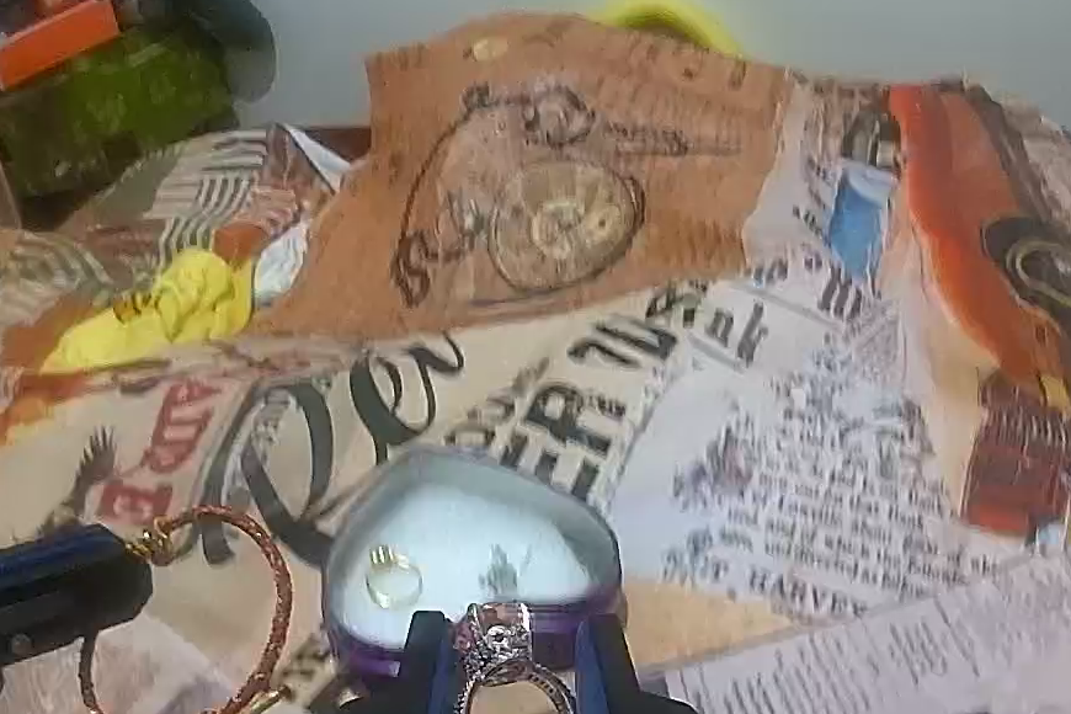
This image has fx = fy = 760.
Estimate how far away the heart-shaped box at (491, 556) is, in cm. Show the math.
Physical size ≈ 9.9 cm
Opposite edges: (324, 565), (618, 550)
Apparent size = √((618 - 324)² + (565 - 550)²) = 294 px
Distance = focal length · physical size / apparent size = 760 · 9.9 / 294 = 25.6 cm
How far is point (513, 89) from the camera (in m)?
0.614
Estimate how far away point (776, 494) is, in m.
0.295
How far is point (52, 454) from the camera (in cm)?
37.1
